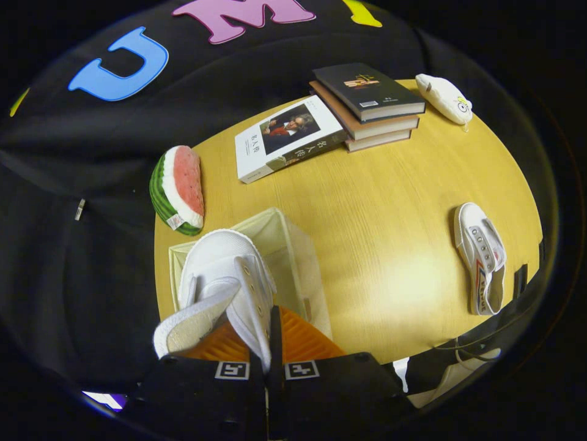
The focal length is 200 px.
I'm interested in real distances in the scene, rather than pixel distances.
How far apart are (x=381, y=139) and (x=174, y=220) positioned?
530 mm

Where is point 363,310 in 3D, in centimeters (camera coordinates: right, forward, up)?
(13.4, 31.9, -18.6)

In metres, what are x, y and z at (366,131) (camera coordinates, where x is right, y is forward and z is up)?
(0.151, 0.347, 0.203)

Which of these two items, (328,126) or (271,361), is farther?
(328,126)

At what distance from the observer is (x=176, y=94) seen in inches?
17.21

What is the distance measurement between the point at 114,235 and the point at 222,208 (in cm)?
71.0

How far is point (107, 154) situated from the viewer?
493mm

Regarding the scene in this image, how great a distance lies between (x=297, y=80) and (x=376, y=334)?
0.82 meters

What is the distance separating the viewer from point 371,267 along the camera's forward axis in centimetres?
33.9

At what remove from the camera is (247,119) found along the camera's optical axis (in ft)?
1.89

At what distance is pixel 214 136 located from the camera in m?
0.60

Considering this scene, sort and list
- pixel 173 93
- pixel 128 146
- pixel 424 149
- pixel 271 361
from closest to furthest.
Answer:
pixel 271 361
pixel 424 149
pixel 173 93
pixel 128 146

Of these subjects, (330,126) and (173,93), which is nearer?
(330,126)

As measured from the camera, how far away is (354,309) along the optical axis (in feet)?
1.07

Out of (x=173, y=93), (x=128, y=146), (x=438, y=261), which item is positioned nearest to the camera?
(x=438, y=261)

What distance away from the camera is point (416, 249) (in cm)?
31.9

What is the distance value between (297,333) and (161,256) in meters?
0.63

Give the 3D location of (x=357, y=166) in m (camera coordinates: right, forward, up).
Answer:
(0.140, 0.406, 0.132)

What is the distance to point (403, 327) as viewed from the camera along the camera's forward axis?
0.28 metres

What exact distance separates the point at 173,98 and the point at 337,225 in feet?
2.18

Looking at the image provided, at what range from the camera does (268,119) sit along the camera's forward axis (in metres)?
0.47

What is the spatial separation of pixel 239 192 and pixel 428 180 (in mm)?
441

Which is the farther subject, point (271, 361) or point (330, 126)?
point (330, 126)
